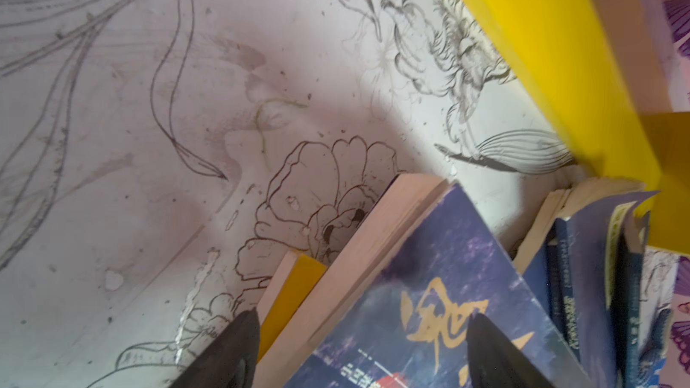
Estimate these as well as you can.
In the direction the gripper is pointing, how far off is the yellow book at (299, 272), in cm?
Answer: Approx. 2.7 centimeters.
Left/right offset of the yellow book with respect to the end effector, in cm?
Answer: Left by 2.5 centimeters.
